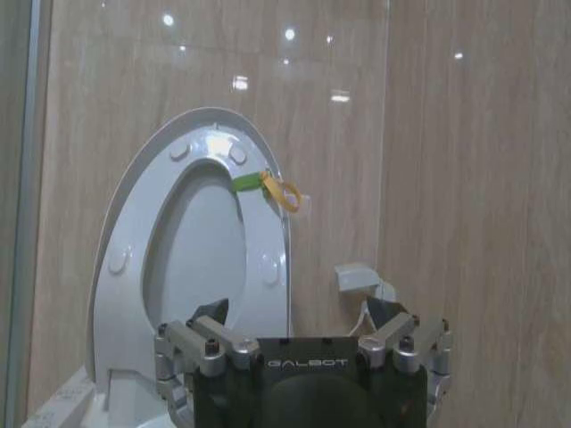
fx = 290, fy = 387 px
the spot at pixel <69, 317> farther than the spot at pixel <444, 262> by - 0.258 metres
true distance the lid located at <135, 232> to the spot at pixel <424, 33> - 0.777 metres
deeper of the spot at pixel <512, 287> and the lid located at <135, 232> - the lid located at <135, 232>
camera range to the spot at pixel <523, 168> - 0.404 metres
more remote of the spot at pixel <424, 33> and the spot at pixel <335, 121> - the spot at pixel <335, 121>
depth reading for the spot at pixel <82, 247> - 0.864 metres
